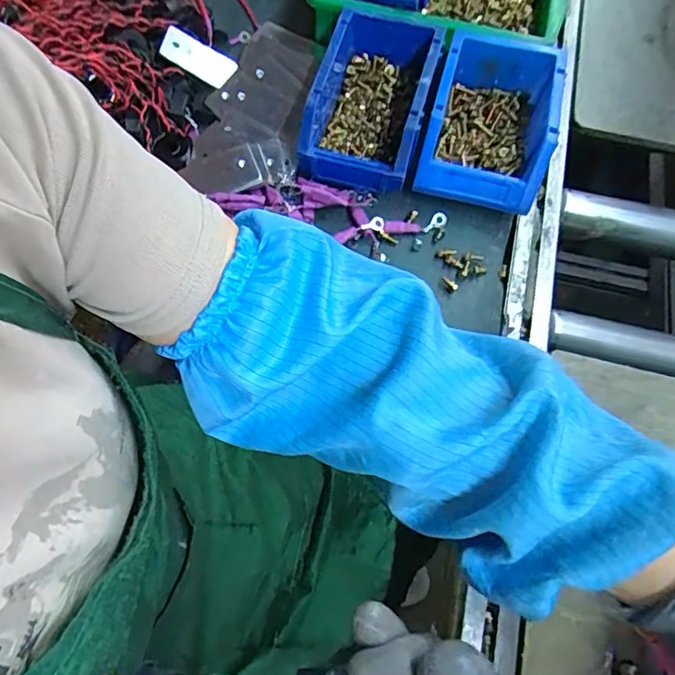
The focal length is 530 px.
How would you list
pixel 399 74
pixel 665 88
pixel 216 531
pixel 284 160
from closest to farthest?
pixel 216 531 → pixel 284 160 → pixel 399 74 → pixel 665 88

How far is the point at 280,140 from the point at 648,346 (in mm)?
393

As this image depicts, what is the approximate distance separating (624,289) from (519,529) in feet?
2.532

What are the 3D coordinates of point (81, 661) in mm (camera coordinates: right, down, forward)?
(-111, 140, 219)

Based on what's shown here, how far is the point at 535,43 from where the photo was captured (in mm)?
521

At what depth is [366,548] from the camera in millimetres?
525

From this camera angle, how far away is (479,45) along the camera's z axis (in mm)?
520

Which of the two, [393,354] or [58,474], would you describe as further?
[393,354]

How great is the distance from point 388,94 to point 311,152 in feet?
0.418

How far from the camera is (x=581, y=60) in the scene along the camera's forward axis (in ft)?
2.335

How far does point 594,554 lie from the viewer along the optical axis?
22.1cm

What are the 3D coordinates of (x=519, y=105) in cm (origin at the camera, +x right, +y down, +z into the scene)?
(17.9, -22.9, 54.1)

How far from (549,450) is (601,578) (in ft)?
0.171

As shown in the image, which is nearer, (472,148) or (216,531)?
(216,531)

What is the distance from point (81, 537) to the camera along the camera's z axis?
8.70 inches

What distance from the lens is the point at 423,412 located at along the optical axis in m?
0.246

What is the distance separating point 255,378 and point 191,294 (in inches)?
1.90

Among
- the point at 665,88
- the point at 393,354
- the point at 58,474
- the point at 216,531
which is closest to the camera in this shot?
the point at 58,474

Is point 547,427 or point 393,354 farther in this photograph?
point 393,354

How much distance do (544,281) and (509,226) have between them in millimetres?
75

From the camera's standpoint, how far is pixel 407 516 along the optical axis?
0.280m

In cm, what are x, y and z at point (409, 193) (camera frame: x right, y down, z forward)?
(6.6, -13.4, 50.1)

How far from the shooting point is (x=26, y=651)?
0.202 metres
